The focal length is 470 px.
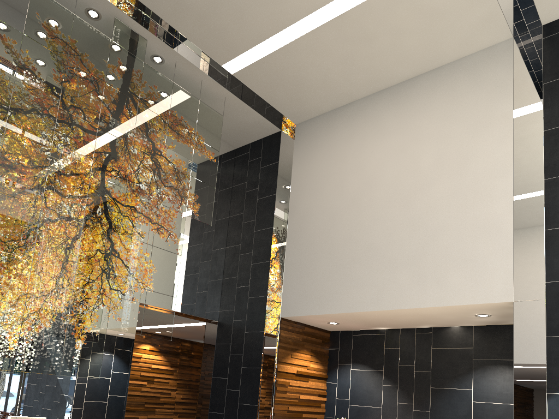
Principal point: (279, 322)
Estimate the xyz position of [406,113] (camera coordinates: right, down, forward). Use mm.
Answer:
(1674, -2763, 6210)

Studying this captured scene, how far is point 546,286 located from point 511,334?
1479mm

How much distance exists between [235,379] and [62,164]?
3863 millimetres

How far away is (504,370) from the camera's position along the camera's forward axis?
6091 mm

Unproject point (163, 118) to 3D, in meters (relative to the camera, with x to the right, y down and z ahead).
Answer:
(-1.50, -2.64, 6.09)

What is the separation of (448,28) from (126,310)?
4947 millimetres

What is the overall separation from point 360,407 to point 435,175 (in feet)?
11.7

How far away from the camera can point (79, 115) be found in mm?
5221

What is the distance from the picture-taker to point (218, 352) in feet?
25.4

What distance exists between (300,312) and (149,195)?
257 cm

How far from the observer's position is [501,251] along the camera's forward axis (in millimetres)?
5111

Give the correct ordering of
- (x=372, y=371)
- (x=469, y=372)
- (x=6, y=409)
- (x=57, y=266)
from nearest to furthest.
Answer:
1. (x=57, y=266)
2. (x=6, y=409)
3. (x=469, y=372)
4. (x=372, y=371)

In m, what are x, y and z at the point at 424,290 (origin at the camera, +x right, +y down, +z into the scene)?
(1.73, -0.38, 5.61)

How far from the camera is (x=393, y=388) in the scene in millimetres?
7042

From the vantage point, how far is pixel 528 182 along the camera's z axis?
506cm

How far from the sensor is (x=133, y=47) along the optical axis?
579cm

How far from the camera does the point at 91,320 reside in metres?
5.22

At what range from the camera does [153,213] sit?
5906 millimetres

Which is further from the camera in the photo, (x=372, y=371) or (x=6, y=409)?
(x=372, y=371)

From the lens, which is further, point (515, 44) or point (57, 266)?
point (515, 44)

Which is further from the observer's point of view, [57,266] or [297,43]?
[297,43]

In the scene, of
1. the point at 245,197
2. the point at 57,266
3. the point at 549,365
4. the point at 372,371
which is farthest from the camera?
the point at 245,197

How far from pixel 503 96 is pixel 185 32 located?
12.7ft
